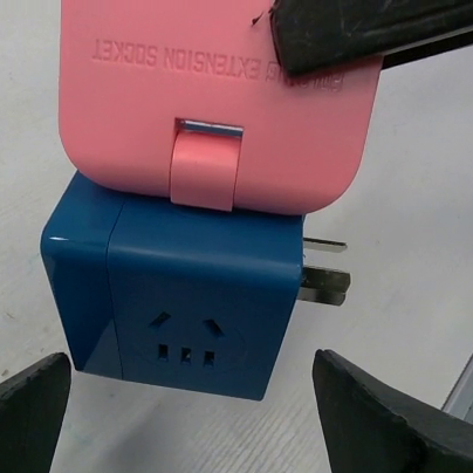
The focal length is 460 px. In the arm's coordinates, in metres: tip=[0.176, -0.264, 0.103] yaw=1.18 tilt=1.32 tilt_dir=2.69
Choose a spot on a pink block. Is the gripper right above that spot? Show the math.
Pink block: pixel (211, 95)
Spot straight below the gripper: (193, 360)
Offset right in the image: about -0.014 m, after correcting for the viewing angle (in raw pixels, the point is right of the landing spot)
Offset up in the image: about 0.029 m
Image right, in the arm's axes = (cos(yaw), sin(yaw)) = (cos(1.18), sin(1.18)) = (0.381, 0.925)
Image up, in the arm's axes = (-sin(yaw), cos(yaw)) = (-0.925, 0.381)
Move = offset right * image right + offset up * image up = -0.014 * (0.381, 0.925) + 0.029 * (-0.925, 0.381) = (-0.032, -0.002) m
New position = tip + move = (0.176, -0.264) + (-0.032, -0.002) = (0.144, -0.266) m
Length of the move = sqrt((-0.032)^2 + (-0.002)^2) = 0.032 m
Lined up (within 0.02 m)? 0.032 >= 0.02, so no
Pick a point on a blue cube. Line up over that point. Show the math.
Blue cube: pixel (189, 299)
Spot straight below the gripper: (193, 360)
Offset right in the image: about -0.011 m
Offset up in the image: about -0.001 m
Image right, in the arm's axes = (cos(yaw), sin(yaw)) = (cos(1.18), sin(1.18)) = (0.381, 0.925)
Image up, in the arm's axes = (-sin(yaw), cos(yaw)) = (-0.925, 0.381)
Move = offset right * image right + offset up * image up = -0.011 * (0.381, 0.925) + (-0.001) * (-0.925, 0.381) = (-0.003, -0.011) m
New position = tip + move = (0.176, -0.264) + (-0.003, -0.011) = (0.173, -0.275) m
Length of the move = sqrt((-0.003)^2 + (-0.011)^2) = 0.011 m
Lined up before moving (within 0.02 m)? 0.011 < 0.02, so yes
